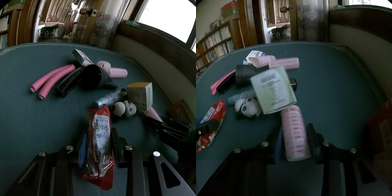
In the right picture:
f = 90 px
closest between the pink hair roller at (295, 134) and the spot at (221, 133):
the pink hair roller at (295, 134)
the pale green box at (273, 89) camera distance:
11.6 cm
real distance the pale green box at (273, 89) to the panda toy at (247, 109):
5.3 cm
